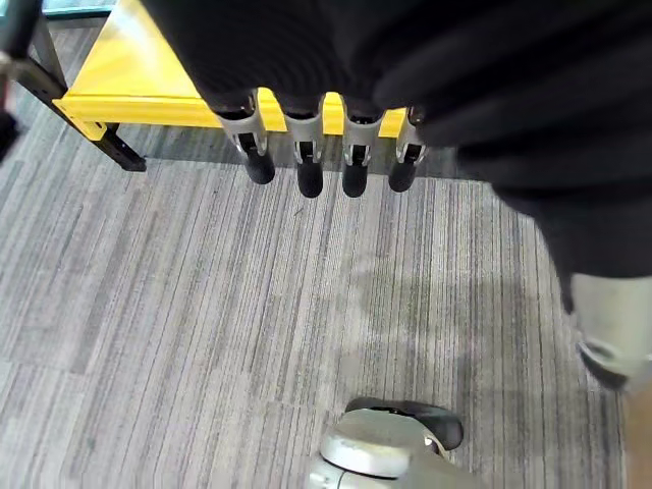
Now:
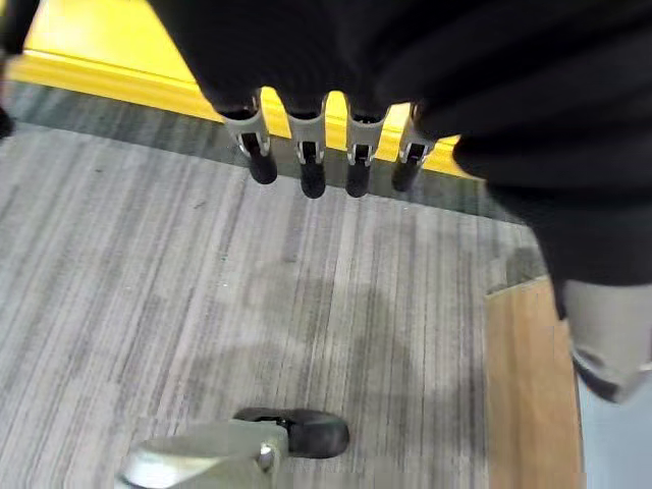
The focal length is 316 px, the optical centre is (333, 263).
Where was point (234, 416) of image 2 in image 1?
[349, 404]
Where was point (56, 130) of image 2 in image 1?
[178, 162]
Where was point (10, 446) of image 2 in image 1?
[172, 425]
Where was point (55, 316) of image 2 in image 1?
[196, 317]
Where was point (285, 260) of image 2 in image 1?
[379, 256]
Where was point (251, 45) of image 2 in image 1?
on the gripper
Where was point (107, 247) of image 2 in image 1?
[228, 256]
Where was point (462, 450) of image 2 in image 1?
[593, 452]
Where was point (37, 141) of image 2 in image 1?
[165, 172]
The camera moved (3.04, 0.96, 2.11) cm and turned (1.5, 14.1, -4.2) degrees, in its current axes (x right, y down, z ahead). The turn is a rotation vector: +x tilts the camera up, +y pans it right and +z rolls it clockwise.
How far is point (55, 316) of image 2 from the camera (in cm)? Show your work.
In image 1: (196, 317)
Lens distortion: small
Corrected for the turn = (196, 317) rotated by (-1.5, -14.1, 4.2) degrees = (84, 320)
Shift in x = 84 − 55 = 29 px
Pixels from centre = 84 − 333 = -249 px
Depth = (focal length × move right − pixels from centre × move ahead) ÷ shift = (316 × 3.04 − (-249) × 2.11) ÷ 29 = (960.64 − (-525.39)) ÷ 29 = 1486.03 ÷ 29 = 51.2 cm
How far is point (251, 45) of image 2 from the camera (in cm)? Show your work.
In image 1: it moves with the camera, so can't triangulate
Estimated depth ≈ 6.3 cm
